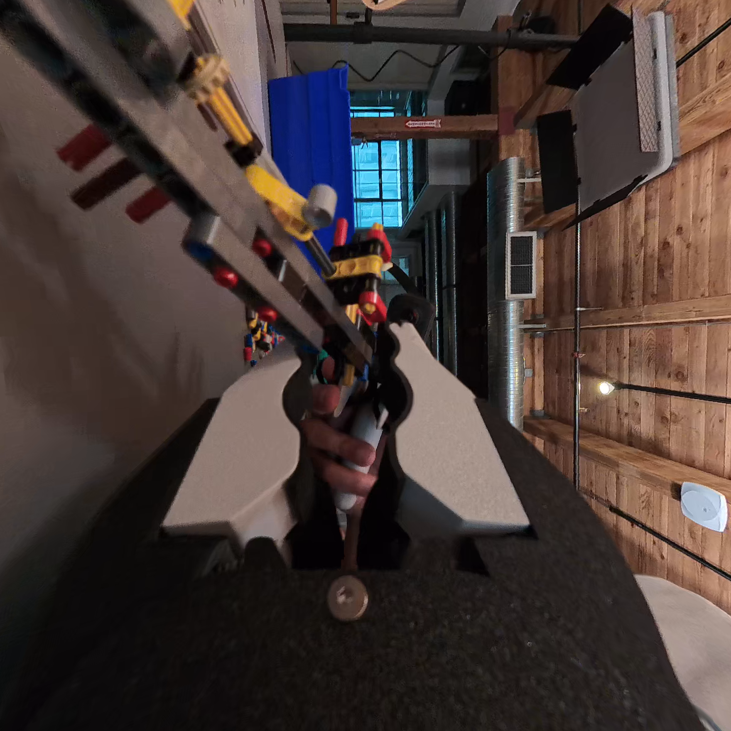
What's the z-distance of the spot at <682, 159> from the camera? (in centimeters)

About 265 centimeters from the camera.

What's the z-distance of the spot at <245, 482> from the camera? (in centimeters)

About 7 centimeters from the camera.

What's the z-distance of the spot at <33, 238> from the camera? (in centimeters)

About 8 centimeters from the camera.

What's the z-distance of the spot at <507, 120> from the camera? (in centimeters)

About 422 centimeters from the camera.

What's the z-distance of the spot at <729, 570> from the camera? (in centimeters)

About 245 centimeters from the camera.

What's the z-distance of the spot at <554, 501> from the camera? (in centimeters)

About 7 centimeters from the camera.

